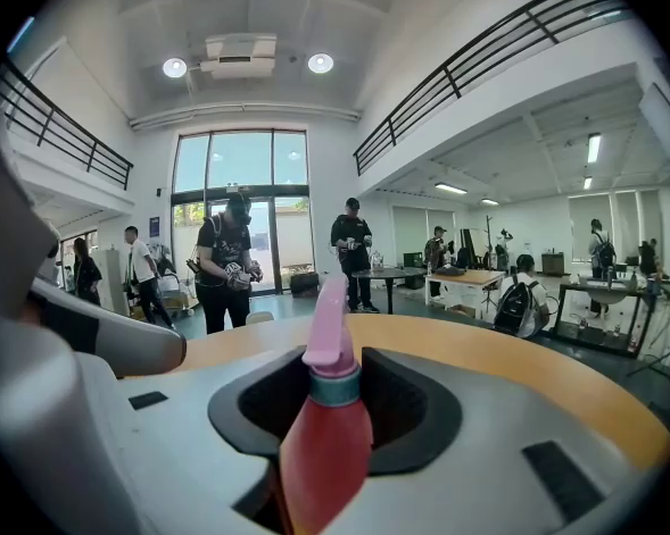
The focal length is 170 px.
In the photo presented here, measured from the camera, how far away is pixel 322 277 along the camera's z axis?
324.0cm

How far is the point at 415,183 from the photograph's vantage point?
304.9 centimetres

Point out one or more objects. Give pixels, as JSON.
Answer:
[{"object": "bottle", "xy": [319, 428]}]

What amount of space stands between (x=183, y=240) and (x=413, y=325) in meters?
4.001

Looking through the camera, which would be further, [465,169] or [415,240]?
[415,240]

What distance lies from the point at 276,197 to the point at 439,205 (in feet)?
13.530

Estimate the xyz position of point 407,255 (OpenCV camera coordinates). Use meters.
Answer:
(1.618, -0.278, 3.623)

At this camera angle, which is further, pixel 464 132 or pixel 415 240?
pixel 415 240

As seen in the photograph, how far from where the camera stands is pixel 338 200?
11.036 ft

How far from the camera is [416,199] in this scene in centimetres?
390.9

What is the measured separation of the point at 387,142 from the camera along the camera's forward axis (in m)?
2.405

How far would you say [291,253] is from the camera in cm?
335.4

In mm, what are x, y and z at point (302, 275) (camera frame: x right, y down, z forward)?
(-604, 146, 3108)

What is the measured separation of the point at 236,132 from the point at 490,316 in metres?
5.582

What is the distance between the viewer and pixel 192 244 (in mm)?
2812

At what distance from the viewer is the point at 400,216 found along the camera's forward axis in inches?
152.50

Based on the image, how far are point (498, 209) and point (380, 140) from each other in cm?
374.5

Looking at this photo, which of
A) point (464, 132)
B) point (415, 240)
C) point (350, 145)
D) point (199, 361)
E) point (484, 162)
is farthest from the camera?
point (415, 240)
